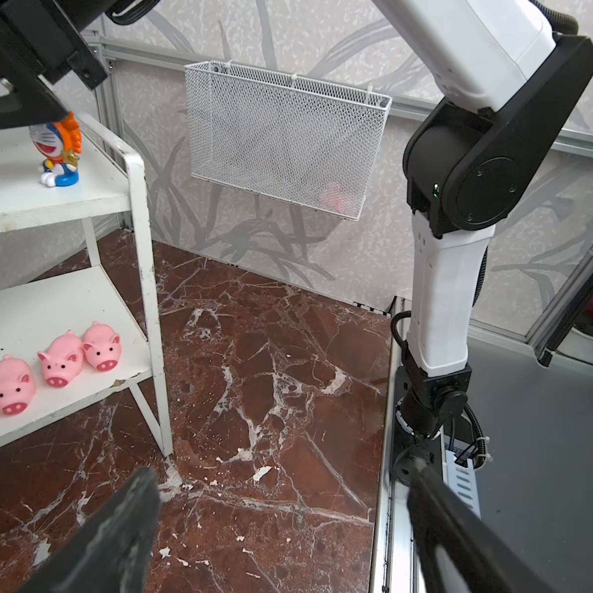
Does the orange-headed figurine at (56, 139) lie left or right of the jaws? left
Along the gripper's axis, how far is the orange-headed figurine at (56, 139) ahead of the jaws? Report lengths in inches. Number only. 6.9
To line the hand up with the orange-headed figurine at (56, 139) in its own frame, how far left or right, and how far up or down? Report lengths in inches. left: 5.7, then up: 3.0
